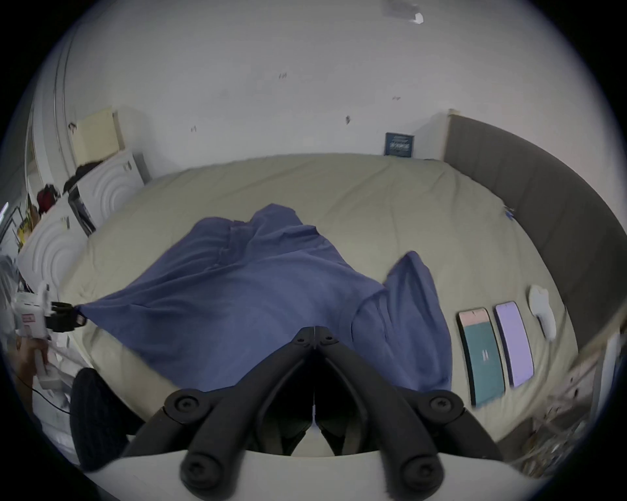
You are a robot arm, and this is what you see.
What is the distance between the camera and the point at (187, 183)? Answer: about 83.4 cm
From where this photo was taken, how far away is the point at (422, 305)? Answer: about 26.3 cm
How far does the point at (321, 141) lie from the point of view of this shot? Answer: about 96.5 cm
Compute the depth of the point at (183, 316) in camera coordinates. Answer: about 27.2 cm
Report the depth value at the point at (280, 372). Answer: about 6.5 cm
